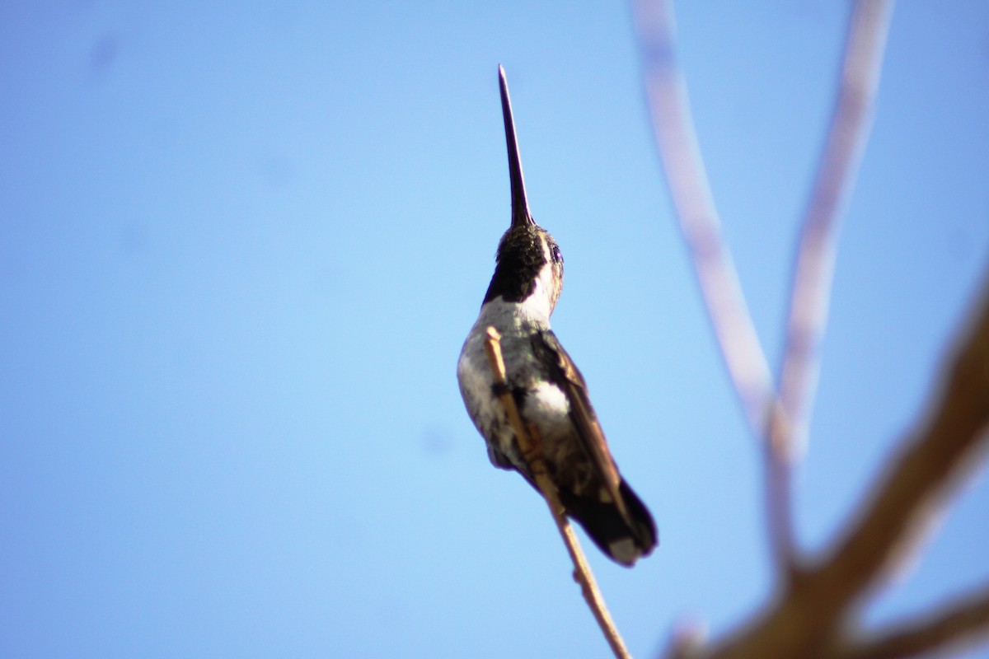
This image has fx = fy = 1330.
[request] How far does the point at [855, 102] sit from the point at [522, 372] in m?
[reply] around 0.15 m
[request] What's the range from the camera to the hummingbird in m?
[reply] around 0.28 m
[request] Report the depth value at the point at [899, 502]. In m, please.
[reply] around 0.13 m
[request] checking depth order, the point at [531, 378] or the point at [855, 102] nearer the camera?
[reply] the point at [855, 102]
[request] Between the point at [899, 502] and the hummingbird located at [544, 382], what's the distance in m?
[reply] around 0.16 m
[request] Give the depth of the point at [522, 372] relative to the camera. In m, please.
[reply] around 0.28 m
